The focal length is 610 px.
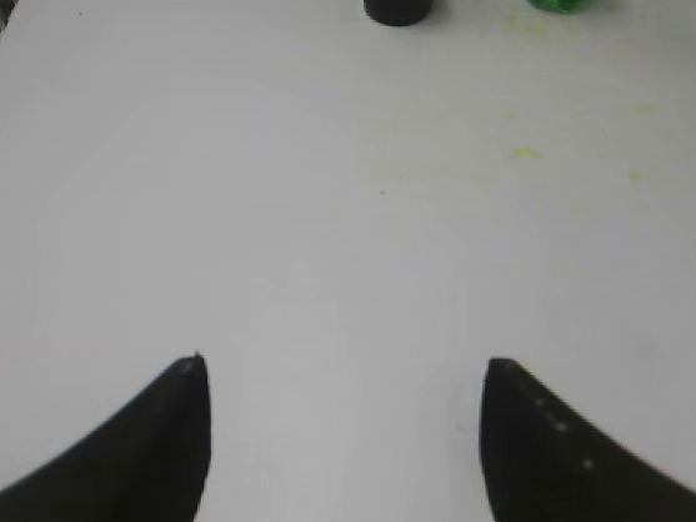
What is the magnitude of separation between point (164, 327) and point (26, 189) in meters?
0.16

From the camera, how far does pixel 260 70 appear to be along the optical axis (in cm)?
50.3

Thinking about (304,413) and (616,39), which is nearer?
(304,413)

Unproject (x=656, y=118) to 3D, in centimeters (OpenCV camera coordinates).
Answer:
(23.0, -10.7, 46.3)

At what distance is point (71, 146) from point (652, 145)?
428 millimetres

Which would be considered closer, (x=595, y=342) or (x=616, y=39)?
(x=595, y=342)

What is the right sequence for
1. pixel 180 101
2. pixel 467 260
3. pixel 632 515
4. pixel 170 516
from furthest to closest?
pixel 180 101 > pixel 467 260 > pixel 170 516 > pixel 632 515

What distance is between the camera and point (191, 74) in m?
0.50

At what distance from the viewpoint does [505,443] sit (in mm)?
106

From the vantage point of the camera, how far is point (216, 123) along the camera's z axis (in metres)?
0.47

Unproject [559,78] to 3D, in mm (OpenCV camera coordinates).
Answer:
(168, -146, 491)

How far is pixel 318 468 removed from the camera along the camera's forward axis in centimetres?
32.7

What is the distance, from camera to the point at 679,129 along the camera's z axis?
45.7 centimetres

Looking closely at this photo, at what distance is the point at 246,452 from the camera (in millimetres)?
332

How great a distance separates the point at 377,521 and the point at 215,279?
174 millimetres

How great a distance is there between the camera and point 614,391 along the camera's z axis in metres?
0.35

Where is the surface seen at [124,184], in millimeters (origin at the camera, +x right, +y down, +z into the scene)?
(-161, -55, 438)

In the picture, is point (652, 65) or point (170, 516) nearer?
point (170, 516)

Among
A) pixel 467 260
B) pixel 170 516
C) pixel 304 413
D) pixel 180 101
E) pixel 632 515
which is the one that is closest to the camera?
pixel 632 515

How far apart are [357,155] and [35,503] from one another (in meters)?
0.39

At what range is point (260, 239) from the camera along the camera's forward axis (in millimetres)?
409

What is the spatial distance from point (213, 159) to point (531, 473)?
0.39 metres

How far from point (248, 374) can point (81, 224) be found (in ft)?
0.55
